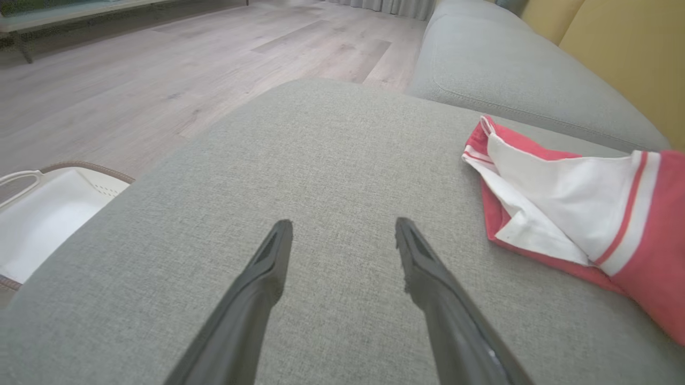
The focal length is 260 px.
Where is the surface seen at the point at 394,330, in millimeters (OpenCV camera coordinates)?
(30, 73, 150)

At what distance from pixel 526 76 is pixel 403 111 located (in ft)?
1.460

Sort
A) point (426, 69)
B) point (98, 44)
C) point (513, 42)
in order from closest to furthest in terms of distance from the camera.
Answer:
1. point (426, 69)
2. point (513, 42)
3. point (98, 44)

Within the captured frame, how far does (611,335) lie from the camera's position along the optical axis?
0.499 feet

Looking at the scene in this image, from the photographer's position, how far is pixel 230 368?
0.058 meters

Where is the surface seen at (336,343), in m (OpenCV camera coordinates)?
(-0.003, 0.078, 0.144)

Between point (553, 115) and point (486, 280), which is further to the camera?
point (553, 115)

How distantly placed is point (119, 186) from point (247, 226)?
0.481 m

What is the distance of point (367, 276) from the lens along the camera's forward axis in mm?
169

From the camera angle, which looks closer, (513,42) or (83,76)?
(513,42)

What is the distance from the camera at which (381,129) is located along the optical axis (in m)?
0.299

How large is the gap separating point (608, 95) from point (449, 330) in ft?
2.812

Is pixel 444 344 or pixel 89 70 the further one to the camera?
pixel 89 70

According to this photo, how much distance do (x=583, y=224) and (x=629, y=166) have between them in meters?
0.054

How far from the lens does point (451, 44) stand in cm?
76.0

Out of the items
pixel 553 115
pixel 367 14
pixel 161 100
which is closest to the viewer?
pixel 553 115

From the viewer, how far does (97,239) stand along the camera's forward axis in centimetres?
18.4

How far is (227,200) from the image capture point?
20.7 centimetres

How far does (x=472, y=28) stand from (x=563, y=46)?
23.44 inches

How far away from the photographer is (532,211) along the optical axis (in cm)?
18.0

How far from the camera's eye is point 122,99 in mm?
999

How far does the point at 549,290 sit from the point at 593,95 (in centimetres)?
64.3

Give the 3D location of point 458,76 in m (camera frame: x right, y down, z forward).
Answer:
(0.253, -0.278, 0.564)
